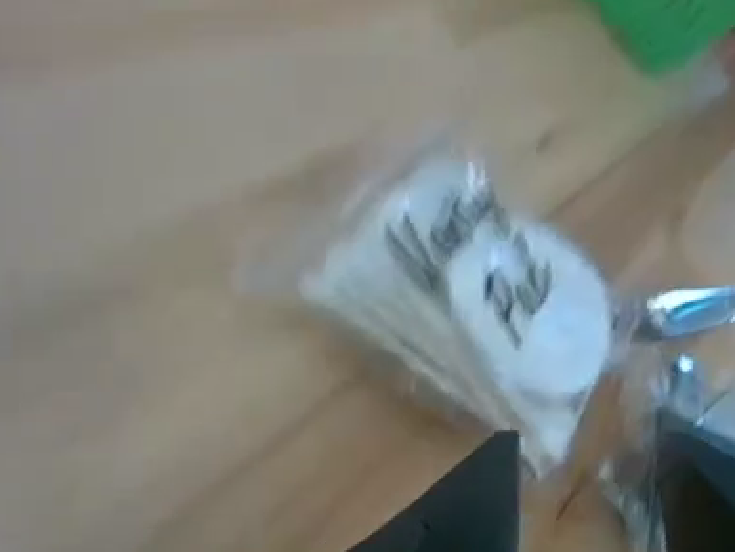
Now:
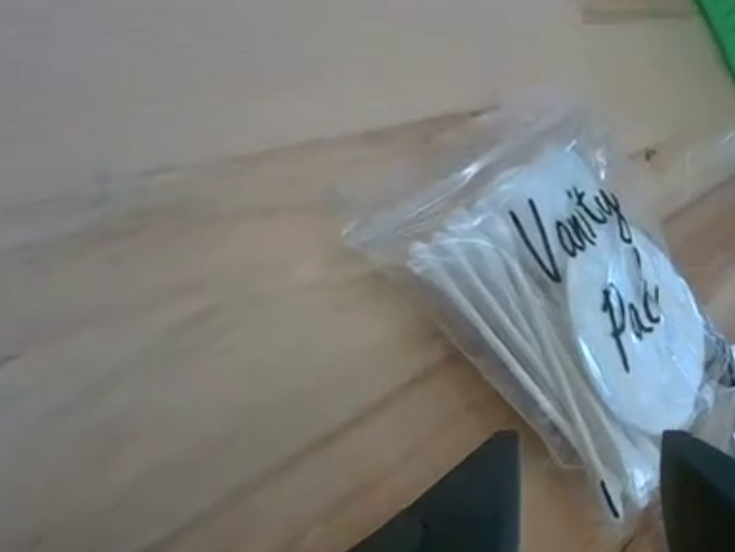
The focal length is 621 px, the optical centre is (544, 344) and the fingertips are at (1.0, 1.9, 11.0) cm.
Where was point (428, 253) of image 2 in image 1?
[315, 281]
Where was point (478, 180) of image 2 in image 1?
[357, 207]
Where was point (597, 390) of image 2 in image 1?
[493, 367]
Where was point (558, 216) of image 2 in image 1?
[433, 224]
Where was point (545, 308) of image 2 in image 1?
[434, 305]
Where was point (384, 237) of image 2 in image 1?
[278, 276]
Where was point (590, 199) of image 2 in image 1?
[466, 201]
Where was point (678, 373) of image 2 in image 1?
[580, 339]
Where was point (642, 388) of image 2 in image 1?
[540, 359]
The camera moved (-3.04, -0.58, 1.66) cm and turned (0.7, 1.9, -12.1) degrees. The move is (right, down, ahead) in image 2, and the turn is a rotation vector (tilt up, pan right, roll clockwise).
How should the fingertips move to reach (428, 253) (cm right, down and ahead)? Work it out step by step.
In image 1: (315, 281)
Lens distortion: small
Corrected for the turn = (315, 281) rotated by (-0.7, -1.9, 12.1) degrees = (310, 239)
Disparity in x = 310 − 428 = -118 px
Pixels from centre = 310 − 544 = -234 px
Depth = (focal length × move right − pixels from centre × move ahead) / disparity = (621 × (-3.04) − (-234) × 1.66) / (-118) = (-1887.84 − (-388.44)) / (-118) = -1499.4 / (-118) = 12.7 cm
Right of the camera = (x − centre x) × depth / focal length = (428 − 544) × 12.7 / 621 = -2.4 cm
Down from the camera = (y − centre y) × depth / focal length = (253 − 344) × 12.7 / 621 = -1.9 cm
Offset = (right, down, depth) − fingertips = (-2.4, -1.9, 12.7) − (1.0, 1.9, 11.0) = (-3.4, -3.8, 1.7) cm
Between the fingers? no
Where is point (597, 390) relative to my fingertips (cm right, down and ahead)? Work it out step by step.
In image 1: (493, 367)
Lens distortion: small
Corrected for the turn = (493, 367) rotated by (-0.7, -1.9, 12.1) degrees = (468, 361)
Disparity in x = 468 − 597 = -129 px
Pixels from centre = 468 − 544 = -76 px
Depth = (focal length × move right − pixels from centre × move ahead) / disparity = (621 × (-3.04) − (-76) × 1.66) / (-129) = (-1887.84 − (-126.16)) / (-129) = -1761.68 / (-129) = 13.7 cm
Right of the camera = (x − centre x) × depth / focal length = (597 − 544) × 13.7 / 621 = 1.2 cm
Down from the camera = (y − centre y) × depth / focal length = (390 − 344) × 13.7 / 621 = 1.0 cm
Offset = (right, down, depth) − fingertips = (1.2, 1.0, 13.7) − (1.0, 1.9, 11.0) = (0.2, -0.9, 2.7) cm
Between the fingers? no
